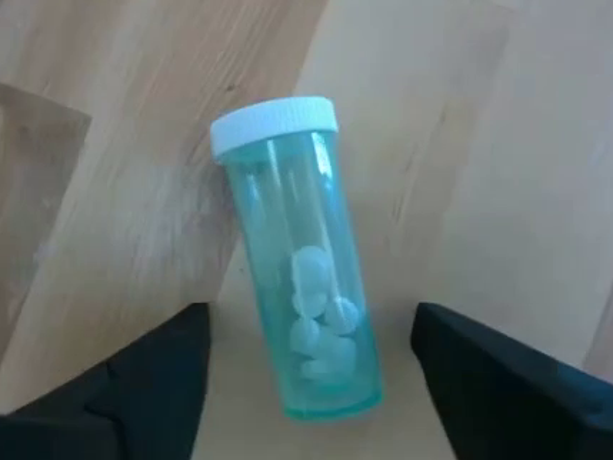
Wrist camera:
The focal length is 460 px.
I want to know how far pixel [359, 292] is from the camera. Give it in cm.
10.1 cm

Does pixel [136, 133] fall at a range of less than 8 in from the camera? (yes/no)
Yes

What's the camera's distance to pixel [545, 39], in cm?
11.0 cm

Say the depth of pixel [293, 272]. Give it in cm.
9.6 cm

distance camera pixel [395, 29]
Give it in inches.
4.3 in

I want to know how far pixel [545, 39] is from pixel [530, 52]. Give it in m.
0.004 m

